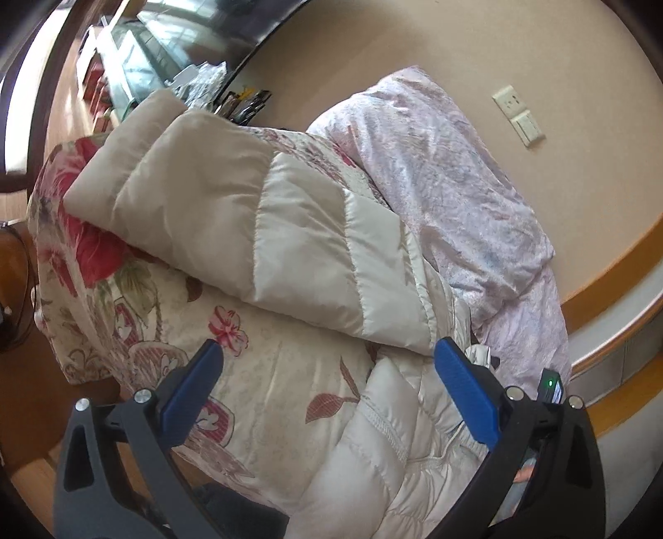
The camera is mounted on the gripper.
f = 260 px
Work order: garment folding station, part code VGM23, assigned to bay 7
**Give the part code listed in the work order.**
VGM23

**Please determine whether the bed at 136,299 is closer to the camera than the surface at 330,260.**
yes

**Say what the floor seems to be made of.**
Wood or wood-look boards

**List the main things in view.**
White quilted jacket, floral bedding, pale patterned fabric, wall switches, gripper jaws

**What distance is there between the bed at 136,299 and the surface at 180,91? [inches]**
30.1 inches

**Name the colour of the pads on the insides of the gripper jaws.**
The pads are blue.

